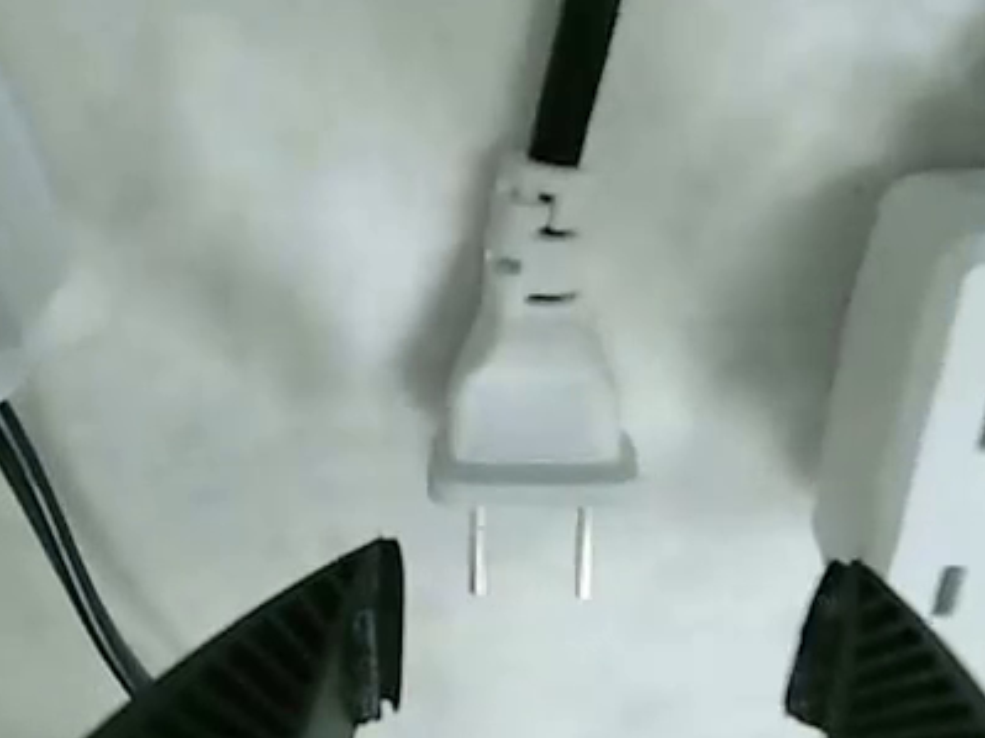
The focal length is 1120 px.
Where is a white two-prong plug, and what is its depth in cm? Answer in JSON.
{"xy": [531, 428], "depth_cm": 13.0}
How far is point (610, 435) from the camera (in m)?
0.131
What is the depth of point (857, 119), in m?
0.112
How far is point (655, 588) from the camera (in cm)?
15.7
